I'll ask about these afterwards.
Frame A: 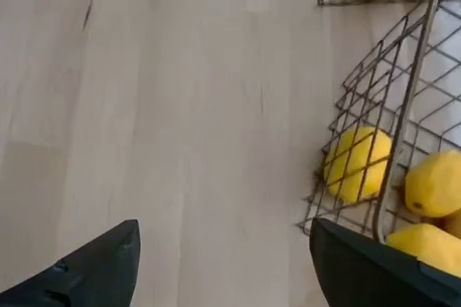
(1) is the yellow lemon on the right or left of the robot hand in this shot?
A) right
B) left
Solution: A)
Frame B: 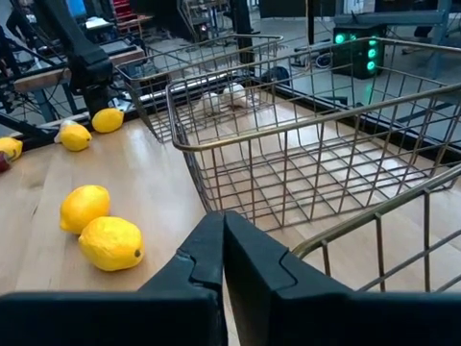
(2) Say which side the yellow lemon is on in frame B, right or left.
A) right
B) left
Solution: B)
